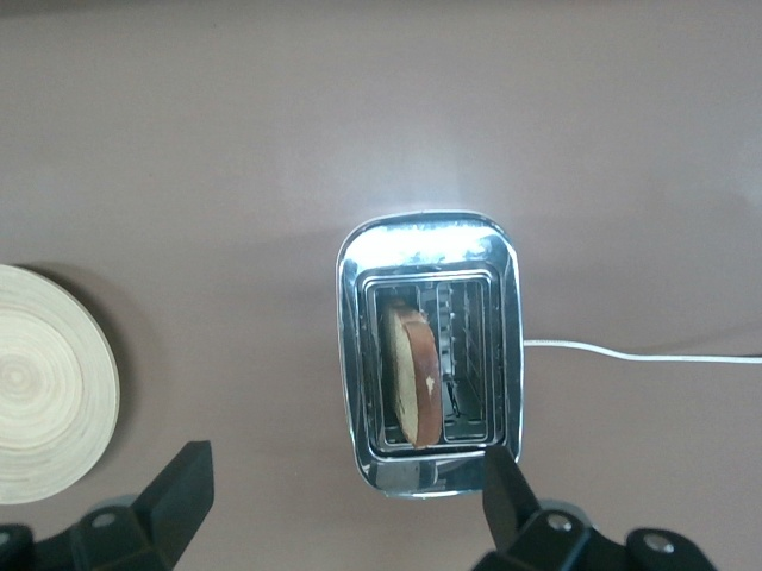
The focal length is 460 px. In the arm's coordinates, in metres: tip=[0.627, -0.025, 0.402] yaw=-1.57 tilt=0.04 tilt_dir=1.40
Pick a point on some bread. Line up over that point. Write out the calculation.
Bread: pixel (411, 344)
Where the gripper would land: (379, 328)
Gap right in the picture ≈ 0.025 m
Gap up in the picture ≈ -0.003 m
Picture right, in the arm's axes = (cos(yaw), sin(yaw)) = (cos(-1.57), sin(-1.57)) = (0.001, -1.000)
Picture up, in the arm's axes = (-sin(yaw), cos(yaw)) = (1.000, 0.001)
Move = gap right * picture right + gap up * picture up = 0.025 * (0.001, -1.000) + (-0.003) * (1.000, 0.001) = (-0.003, -0.025) m
New position = tip + move = (0.627, -0.025) + (-0.003, -0.025) = (0.624, -0.050) m
Length of the move = sqrt((-0.003)^2 + (-0.025)^2) = 0.025 m
Already lined up (within 0.02 m)? 0.025 >= 0.02, so no
